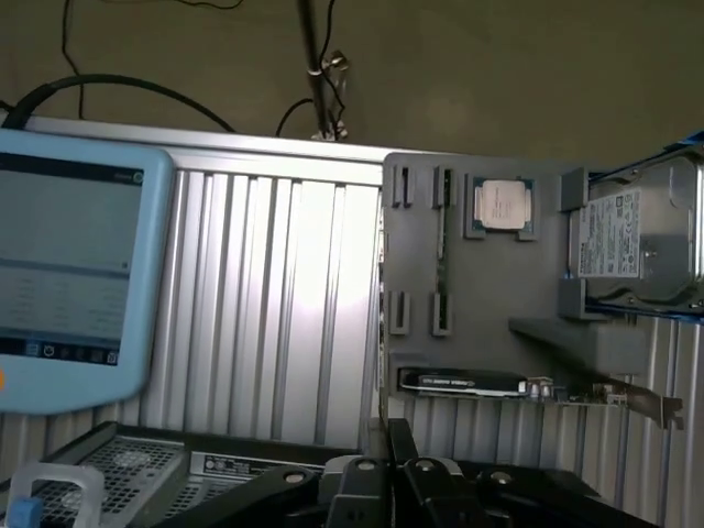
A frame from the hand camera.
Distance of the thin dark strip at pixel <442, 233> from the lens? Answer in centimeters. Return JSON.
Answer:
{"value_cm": 38.2}
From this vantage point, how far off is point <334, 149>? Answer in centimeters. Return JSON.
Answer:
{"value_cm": 39.7}
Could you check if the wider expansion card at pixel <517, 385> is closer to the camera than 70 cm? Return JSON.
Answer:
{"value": true}
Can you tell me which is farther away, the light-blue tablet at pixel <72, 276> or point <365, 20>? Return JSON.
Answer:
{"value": "point <365, 20>"}
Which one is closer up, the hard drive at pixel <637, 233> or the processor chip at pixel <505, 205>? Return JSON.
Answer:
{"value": "hard drive"}
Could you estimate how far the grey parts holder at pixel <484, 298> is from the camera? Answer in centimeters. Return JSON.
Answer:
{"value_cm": 38.9}
